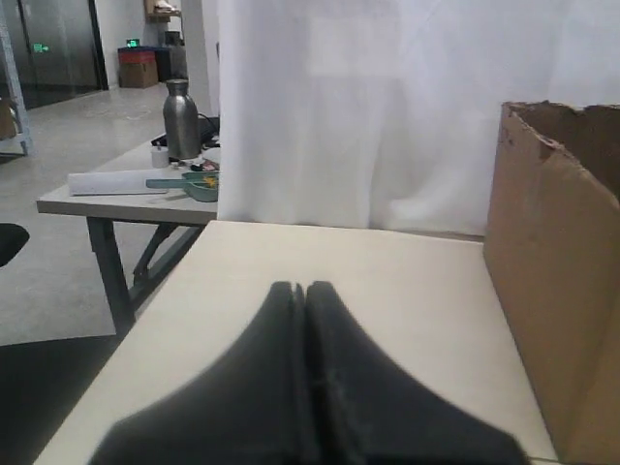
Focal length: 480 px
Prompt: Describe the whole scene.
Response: A pale, empty tabletop fills the middle of the view, with an open brown cardboard container at its right and a white curtain hanging behind it. To the left, another table holds a metal bottle, a white roll and a green item with a handle, among other things. Dark, blurry gripper fingers reach in from the bottom, and a grey floor and more boxes can be seen in the background.

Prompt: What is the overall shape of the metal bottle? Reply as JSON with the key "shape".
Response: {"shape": "cylindrical"}

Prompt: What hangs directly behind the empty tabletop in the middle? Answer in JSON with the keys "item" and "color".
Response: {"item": "curtain", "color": "white"}

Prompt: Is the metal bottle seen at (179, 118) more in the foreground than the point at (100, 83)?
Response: yep

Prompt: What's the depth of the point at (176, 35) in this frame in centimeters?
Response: 530.0 centimetres

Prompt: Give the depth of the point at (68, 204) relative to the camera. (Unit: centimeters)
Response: 74.5 centimetres

